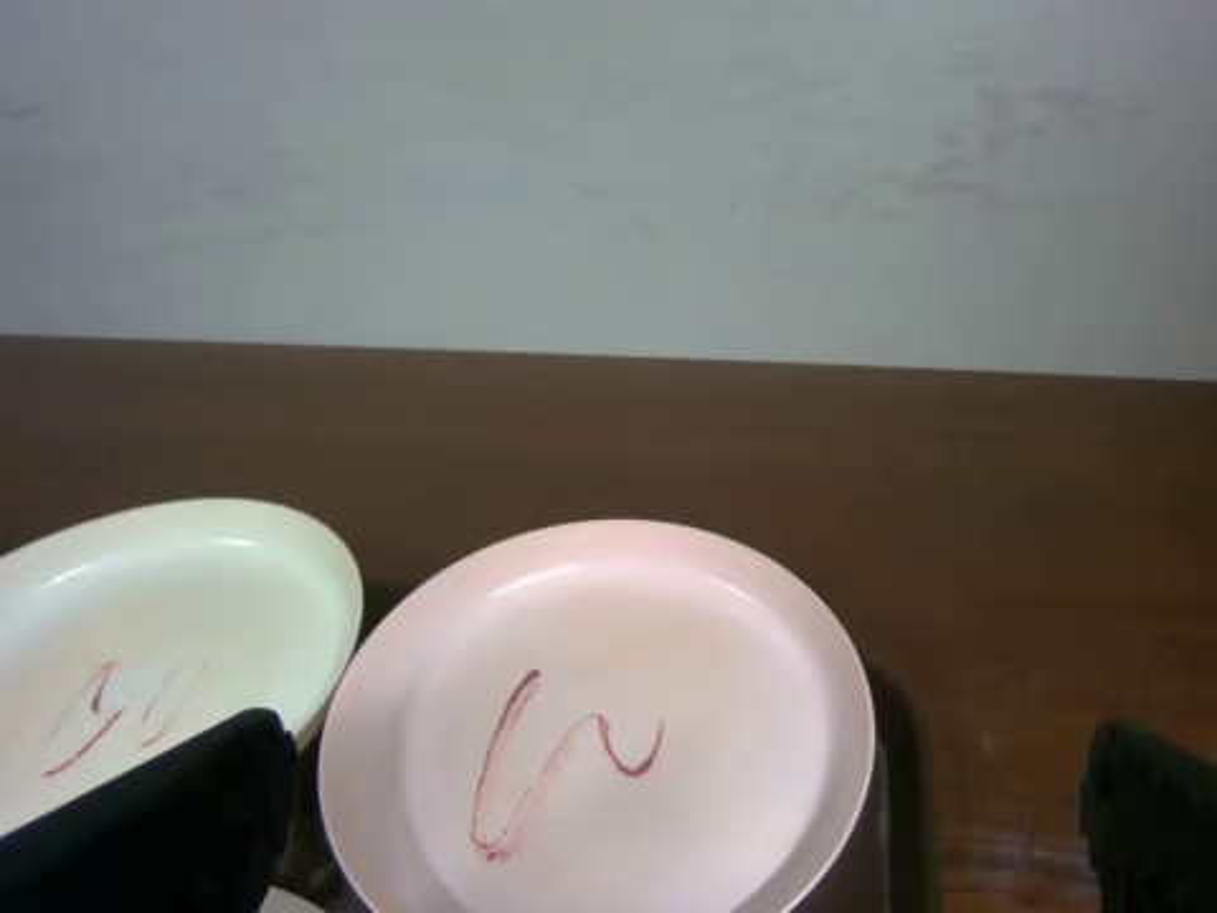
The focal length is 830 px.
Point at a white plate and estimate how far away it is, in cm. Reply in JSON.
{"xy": [602, 724], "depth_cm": 29.2}
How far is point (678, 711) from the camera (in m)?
0.30
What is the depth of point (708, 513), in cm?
42.8
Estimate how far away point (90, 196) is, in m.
0.57
